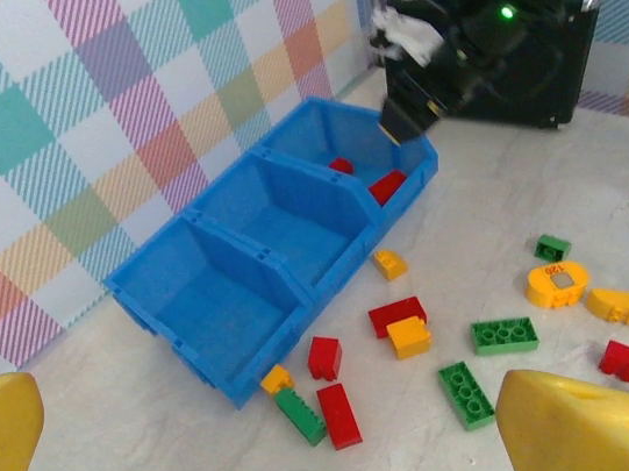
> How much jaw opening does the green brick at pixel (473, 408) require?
3.3cm
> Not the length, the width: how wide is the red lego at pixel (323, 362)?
3.7cm
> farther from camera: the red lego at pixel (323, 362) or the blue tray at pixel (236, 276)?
the blue tray
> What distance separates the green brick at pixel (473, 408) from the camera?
47.1cm
